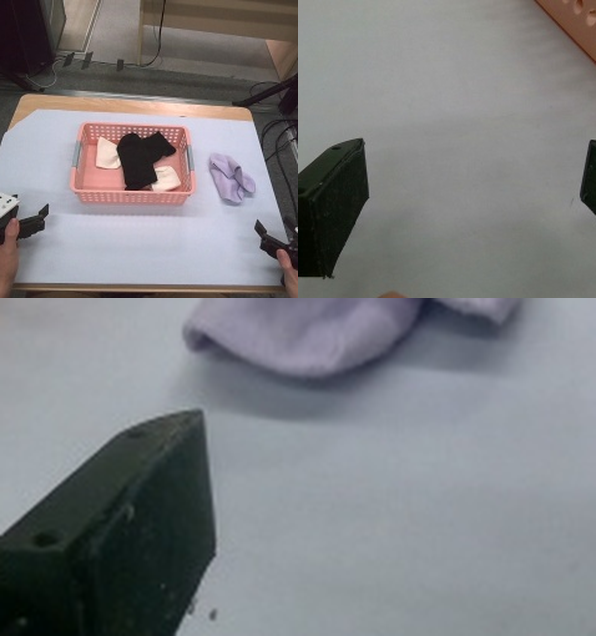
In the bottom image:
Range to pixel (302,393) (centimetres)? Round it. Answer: About 20 centimeters.
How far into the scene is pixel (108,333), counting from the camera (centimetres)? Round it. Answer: The camera is 24 centimeters from pixel (108,333).
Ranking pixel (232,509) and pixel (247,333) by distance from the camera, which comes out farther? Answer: Pixel (247,333) is farther.
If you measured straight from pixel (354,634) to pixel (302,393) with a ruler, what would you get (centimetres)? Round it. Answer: About 8 centimeters, straight-line.
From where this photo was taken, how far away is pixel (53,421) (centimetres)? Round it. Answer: It's roughly 21 centimeters from the lens.
